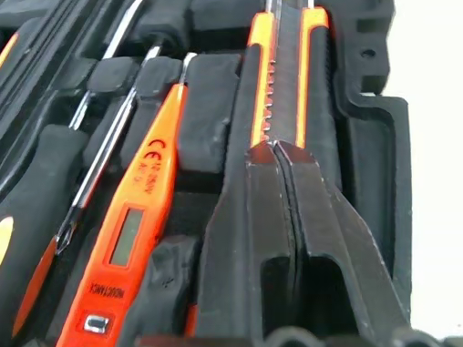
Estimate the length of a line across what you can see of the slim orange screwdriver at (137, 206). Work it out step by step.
Physical span ~ 1.7 cm
Endpoints: (113, 197), (166, 218)
Span in pixels = sqrt((166 - 113)**2 + (218 - 197)**2) = 57 px
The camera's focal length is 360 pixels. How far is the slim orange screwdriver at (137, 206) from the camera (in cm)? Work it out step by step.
Depth = focal length * physical span / span in pixels = 360 * 1.7 / 57 = 10.7 cm
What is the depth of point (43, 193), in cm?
11.7
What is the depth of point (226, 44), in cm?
15.2
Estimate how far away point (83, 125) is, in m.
0.141
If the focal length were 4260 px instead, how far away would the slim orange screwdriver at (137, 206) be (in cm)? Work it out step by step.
Depth = focal length * physical span / span in pixels = 4260 * 1.7 / 57 = 127.1 cm
